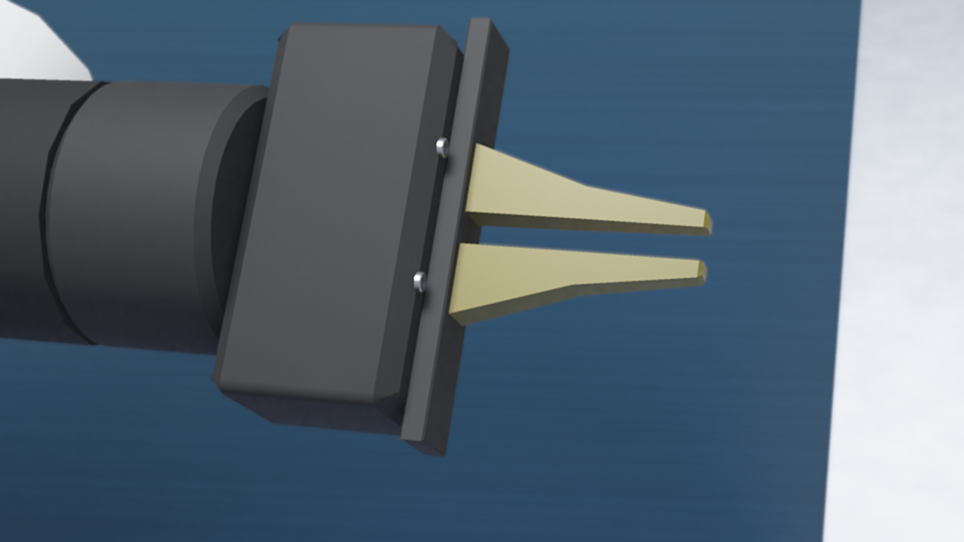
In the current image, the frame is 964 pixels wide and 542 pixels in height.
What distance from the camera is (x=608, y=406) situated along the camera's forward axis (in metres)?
0.781

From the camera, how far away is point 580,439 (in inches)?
31.18

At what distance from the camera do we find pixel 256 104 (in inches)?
17.12

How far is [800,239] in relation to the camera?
728 mm

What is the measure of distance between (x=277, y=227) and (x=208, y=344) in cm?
3.5

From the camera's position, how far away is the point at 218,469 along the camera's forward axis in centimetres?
82.5

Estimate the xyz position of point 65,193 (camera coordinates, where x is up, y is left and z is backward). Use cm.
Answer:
(1.9, 10.1, -42.4)

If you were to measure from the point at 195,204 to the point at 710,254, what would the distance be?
36.2 centimetres

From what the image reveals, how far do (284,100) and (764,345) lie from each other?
37.2cm

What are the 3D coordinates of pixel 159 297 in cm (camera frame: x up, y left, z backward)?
(-0.6, 7.8, -42.3)

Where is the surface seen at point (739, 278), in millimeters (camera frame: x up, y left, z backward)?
(-3, -109, -741)

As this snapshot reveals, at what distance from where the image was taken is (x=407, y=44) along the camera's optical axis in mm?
429

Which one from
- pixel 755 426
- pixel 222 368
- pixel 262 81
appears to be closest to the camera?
pixel 222 368

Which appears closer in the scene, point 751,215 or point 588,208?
point 588,208

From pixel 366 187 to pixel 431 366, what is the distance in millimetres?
46

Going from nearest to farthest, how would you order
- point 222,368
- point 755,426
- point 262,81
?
point 222,368
point 262,81
point 755,426

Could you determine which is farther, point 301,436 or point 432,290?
point 301,436

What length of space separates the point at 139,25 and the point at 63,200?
0.304 m

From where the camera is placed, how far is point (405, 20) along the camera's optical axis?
700mm

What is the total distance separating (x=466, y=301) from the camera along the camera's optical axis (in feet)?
1.371

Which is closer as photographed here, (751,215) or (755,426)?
(751,215)

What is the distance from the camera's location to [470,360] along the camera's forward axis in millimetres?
778

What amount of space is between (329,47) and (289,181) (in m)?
0.036
